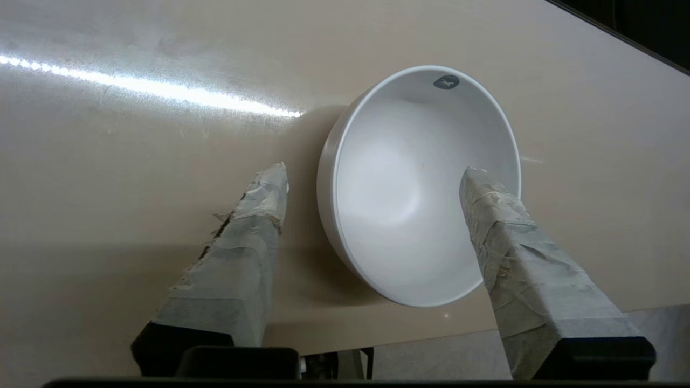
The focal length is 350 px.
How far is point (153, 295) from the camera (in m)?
0.168
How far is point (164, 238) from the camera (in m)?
0.170
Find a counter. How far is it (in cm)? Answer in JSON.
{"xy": [135, 161], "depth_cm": 16.2}
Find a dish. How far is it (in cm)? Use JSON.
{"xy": [399, 188], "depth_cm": 21.8}
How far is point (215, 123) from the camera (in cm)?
17.8
